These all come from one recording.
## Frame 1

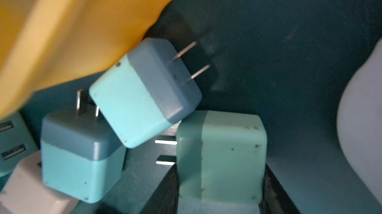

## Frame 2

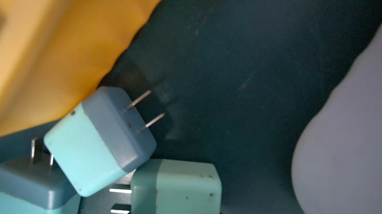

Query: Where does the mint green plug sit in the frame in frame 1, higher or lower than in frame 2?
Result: higher
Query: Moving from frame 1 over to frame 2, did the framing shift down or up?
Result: up
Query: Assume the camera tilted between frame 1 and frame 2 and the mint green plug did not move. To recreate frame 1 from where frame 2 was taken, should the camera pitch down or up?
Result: down
